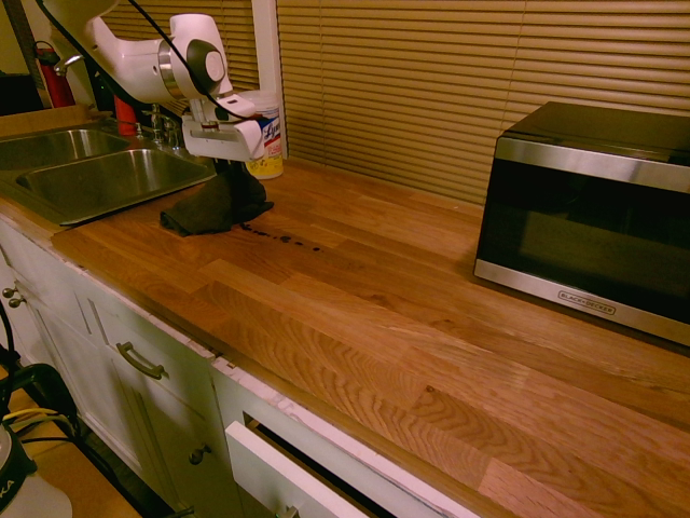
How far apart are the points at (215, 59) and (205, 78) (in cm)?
4.4
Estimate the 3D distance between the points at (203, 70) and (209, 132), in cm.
17.8
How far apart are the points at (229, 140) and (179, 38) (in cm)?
19.3
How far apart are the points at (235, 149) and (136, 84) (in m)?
0.195
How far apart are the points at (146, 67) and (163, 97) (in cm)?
5.0
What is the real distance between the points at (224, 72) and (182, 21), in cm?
9.9
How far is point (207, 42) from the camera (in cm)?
68.3
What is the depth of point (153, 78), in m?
0.666
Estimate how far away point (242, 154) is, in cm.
80.7
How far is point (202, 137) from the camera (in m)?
0.851
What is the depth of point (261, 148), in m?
0.801
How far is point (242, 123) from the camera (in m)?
0.771
